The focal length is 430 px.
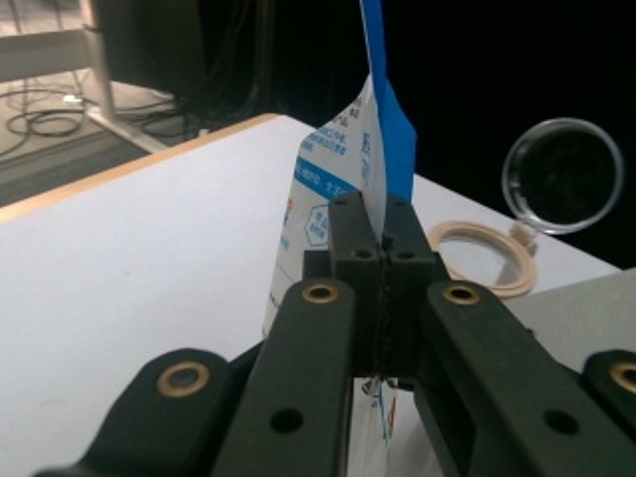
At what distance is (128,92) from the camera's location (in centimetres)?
218.8

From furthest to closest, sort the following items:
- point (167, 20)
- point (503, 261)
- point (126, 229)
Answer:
point (167, 20)
point (126, 229)
point (503, 261)

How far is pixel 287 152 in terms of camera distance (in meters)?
0.571

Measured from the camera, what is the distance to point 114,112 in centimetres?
191.8

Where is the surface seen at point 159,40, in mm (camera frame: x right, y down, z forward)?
(-651, -819, 1807)

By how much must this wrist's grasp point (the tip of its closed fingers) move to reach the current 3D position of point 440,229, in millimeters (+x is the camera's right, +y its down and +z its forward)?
(76, -9, 206)

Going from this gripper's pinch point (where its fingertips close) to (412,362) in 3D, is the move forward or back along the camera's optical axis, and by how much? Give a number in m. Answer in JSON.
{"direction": "back", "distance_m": 0.022}

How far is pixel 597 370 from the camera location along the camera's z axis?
0.060m

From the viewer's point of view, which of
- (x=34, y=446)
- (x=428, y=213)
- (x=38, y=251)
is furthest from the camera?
(x=428, y=213)

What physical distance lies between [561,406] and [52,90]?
250.2 cm

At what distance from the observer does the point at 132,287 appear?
1.175ft

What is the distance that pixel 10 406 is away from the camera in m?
0.272

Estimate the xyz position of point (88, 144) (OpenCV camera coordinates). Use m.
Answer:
(-0.924, -0.381, 1.776)

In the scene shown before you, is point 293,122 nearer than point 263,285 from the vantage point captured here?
No

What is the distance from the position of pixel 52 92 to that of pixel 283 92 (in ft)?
3.919

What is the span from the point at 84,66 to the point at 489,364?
6.742ft

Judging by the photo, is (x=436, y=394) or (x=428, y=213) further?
(x=428, y=213)

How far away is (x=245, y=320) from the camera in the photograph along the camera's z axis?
13.63 inches

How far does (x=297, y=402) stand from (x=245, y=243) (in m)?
0.371

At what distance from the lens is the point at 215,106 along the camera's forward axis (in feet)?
6.353

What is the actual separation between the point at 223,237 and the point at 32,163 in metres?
1.542

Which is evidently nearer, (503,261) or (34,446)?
(34,446)

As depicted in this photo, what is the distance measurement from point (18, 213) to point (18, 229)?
0.032m

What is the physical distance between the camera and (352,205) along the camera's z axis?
11.6 centimetres

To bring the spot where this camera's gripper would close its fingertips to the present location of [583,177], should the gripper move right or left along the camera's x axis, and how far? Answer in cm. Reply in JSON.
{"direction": "right", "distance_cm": 17.1}

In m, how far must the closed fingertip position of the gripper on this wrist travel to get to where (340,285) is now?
0.033

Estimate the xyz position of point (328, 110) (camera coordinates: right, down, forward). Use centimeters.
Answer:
(4.3, -48.9, 164.4)
